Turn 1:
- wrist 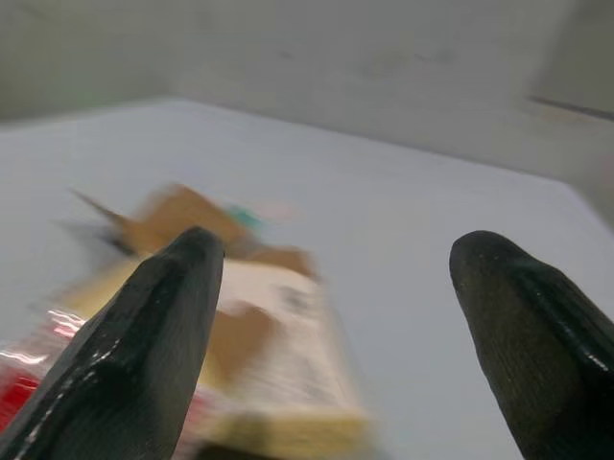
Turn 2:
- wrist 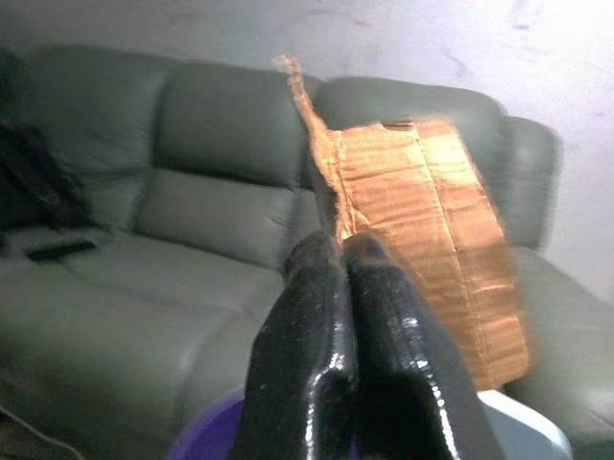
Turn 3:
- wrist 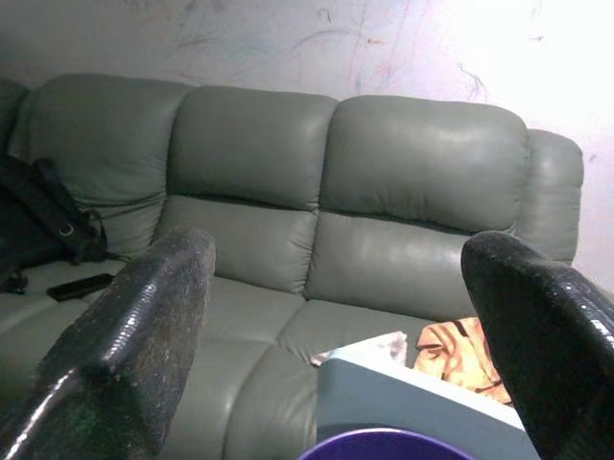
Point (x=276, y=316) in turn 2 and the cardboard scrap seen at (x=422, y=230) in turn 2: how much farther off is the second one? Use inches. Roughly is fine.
3 in
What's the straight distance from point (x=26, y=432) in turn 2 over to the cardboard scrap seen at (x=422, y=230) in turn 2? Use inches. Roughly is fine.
43 in
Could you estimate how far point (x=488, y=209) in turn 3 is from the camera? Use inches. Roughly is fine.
37 in
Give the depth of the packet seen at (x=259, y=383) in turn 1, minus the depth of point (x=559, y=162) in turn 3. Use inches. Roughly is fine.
-32 in
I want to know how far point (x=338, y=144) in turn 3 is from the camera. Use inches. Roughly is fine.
40 in
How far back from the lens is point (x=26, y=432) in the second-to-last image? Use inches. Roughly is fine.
34 in
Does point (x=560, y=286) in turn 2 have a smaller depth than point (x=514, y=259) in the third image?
no
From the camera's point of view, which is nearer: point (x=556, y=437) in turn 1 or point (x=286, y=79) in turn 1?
point (x=556, y=437) in turn 1
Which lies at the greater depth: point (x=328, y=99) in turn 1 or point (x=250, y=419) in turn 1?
point (x=328, y=99) in turn 1
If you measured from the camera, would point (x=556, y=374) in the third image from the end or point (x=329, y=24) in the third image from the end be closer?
point (x=556, y=374) in the third image from the end
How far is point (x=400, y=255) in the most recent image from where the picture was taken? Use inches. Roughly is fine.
38 in
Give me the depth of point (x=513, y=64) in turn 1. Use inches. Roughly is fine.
32 in
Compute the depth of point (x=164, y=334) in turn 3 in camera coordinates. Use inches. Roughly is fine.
3 in
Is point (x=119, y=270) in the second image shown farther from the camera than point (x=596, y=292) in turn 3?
yes
